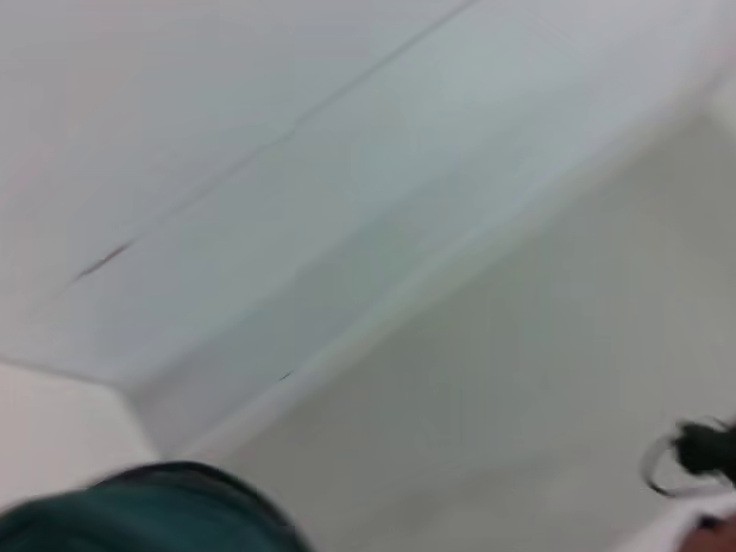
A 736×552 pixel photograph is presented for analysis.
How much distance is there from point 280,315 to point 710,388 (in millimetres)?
908

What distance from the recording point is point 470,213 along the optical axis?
3.618ft

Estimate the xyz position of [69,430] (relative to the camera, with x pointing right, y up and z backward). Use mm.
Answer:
(-267, -138, -652)

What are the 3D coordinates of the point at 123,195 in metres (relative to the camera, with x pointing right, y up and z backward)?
(-0.173, 0.057, -0.514)

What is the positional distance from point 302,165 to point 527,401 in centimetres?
95.2

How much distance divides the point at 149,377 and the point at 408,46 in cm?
50.1

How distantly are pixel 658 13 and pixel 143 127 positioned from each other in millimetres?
651

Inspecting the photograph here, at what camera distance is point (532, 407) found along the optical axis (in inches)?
56.91

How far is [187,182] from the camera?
1.805 feet

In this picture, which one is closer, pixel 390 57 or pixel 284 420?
pixel 390 57

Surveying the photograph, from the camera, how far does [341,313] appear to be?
114.1 cm

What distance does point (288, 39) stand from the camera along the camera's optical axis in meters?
0.480

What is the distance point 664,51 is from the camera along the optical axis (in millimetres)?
991

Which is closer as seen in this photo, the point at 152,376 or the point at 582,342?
the point at 152,376

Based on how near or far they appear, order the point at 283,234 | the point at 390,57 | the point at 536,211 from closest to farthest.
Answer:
the point at 390,57
the point at 283,234
the point at 536,211

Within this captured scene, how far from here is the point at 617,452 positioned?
1.424 meters

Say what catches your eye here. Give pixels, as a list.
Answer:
- teal fabric [156, 522]

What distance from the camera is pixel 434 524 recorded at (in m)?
1.435
